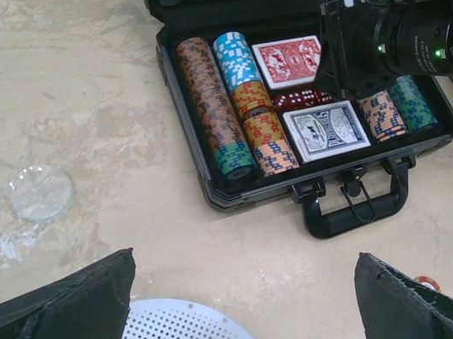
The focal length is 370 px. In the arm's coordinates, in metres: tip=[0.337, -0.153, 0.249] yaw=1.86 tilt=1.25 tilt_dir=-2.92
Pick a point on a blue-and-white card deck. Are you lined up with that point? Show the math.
Blue-and-white card deck: at (324, 126)
Spot straight below the gripper: (214, 307)
Gap right in the image ≈ 0.118 m
Gap up in the image ≈ 0.209 m
Image right, in the arm's axes = (cos(yaw), sin(yaw)) = (cos(1.86), sin(1.86)) = (-0.285, 0.958)
Image up, in the arm's axes = (-sin(yaw), cos(yaw)) = (-0.958, -0.285)
Move = gap right × image right + gap up × image up = 0.118 × (-0.285, 0.958) + 0.209 × (-0.958, -0.285) = (-0.234, 0.053) m
New position = tip + move = (0.337, -0.153) + (-0.234, 0.053) = (0.103, -0.100) m
Length of the move = √((-0.234)² + 0.053²) = 0.240 m
Lined up (within 0.02 m)? 0.240 ≥ 0.02, so no
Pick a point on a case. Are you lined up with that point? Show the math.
Case: at (270, 14)
Spot straight below the gripper: (214, 307)
Gap right in the image ≈ 0.049 m
Gap up in the image ≈ 0.339 m
Image right, in the arm's axes = (cos(yaw), sin(yaw)) = (cos(1.86), sin(1.86)) = (-0.285, 0.958)
Image up, in the arm's axes = (-sin(yaw), cos(yaw)) = (-0.958, -0.285)
Move = gap right × image right + gap up × image up = 0.049 × (-0.285, 0.958) + 0.339 × (-0.958, -0.285) = (-0.339, -0.050) m
New position = tip + move = (0.337, -0.153) + (-0.339, -0.050) = (-0.002, -0.203) m
Length of the move = √((-0.339)² + (-0.050)²) = 0.343 m
Lined up (within 0.02 m)? 0.343 ≥ 0.02, so no
